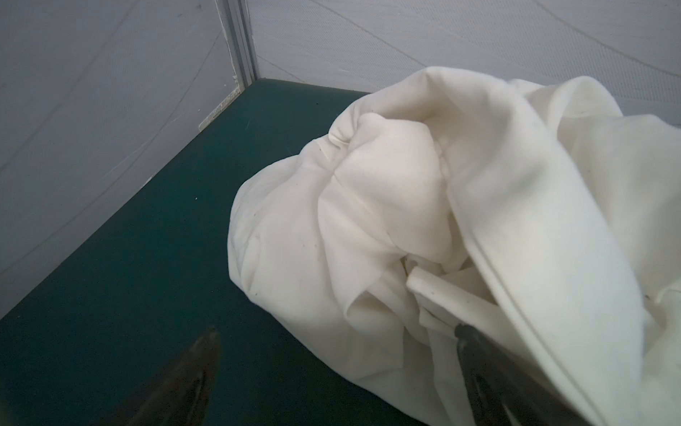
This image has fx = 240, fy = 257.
(1) Please report the distance between the lens and the cloth seen at [407, 205].
[A] 12.0 centimetres
[B] 22.1 centimetres
Solution: [A]
(2) what is distance of point [136, 374] to the camera
[A] 3.6 centimetres
[B] 30.9 centimetres
[C] 7.4 centimetres
[D] 15.1 centimetres
Solution: [D]
(3) How far are point [163, 177] and the cloth seen at [407, 205] from each other?
[A] 54.5 centimetres
[B] 6.2 centimetres
[C] 26.5 centimetres
[D] 12.8 centimetres
Solution: [C]
(4) does point [76, 409] sit closer to the lens than point [597, 57] does
[A] Yes
[B] No
Solution: [A]
(5) Nearer to camera: point [127, 39], or point [300, 219]?
[A] point [127, 39]
[B] point [300, 219]
Solution: [B]
(6) closer one? point [296, 391] / point [163, 177]
[A] point [296, 391]
[B] point [163, 177]
Solution: [A]
(7) What is the direct line distance between point [76, 409] and point [597, 57]?
[A] 55.3 centimetres
[B] 114.2 centimetres
Solution: [A]
(8) Measure point [127, 39] to point [296, 391], straight line.
[A] 33.5 centimetres
[B] 10.8 centimetres
[C] 15.8 centimetres
[D] 23.0 centimetres
Solution: [A]
